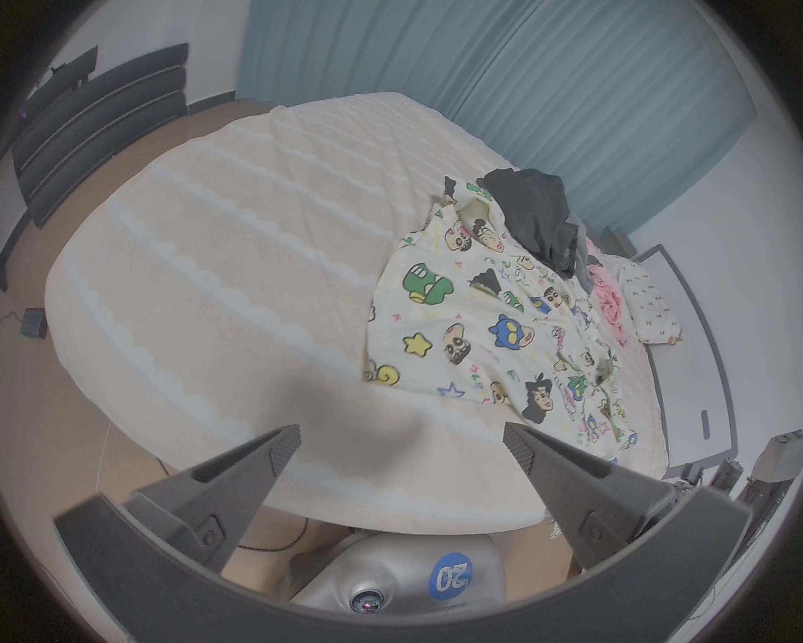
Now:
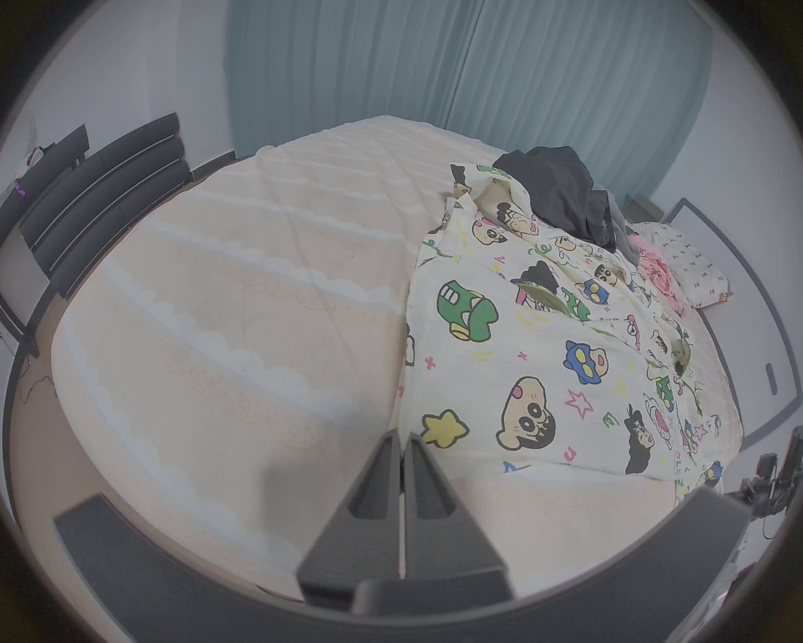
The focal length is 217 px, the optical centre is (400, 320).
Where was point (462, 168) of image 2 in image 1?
[453, 182]
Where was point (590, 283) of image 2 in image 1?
[536, 299]
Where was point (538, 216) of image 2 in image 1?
[510, 233]
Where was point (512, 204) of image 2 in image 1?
[487, 222]
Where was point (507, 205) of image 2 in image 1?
[483, 222]
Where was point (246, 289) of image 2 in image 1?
[264, 257]
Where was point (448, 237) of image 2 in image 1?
[425, 237]
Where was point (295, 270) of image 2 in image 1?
[305, 248]
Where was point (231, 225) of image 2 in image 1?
[246, 191]
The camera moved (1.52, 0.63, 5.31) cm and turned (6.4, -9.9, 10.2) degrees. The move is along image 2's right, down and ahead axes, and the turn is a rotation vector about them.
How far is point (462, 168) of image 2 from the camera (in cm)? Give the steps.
Same point in image 1: (453, 182)
Lens distortion: too large to triangulate
Estimated depth ≈ 23.0 cm
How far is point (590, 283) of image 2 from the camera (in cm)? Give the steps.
Same point in image 1: (536, 299)
Lens distortion: too large to triangulate
Estimated depth ≈ 22.1 cm
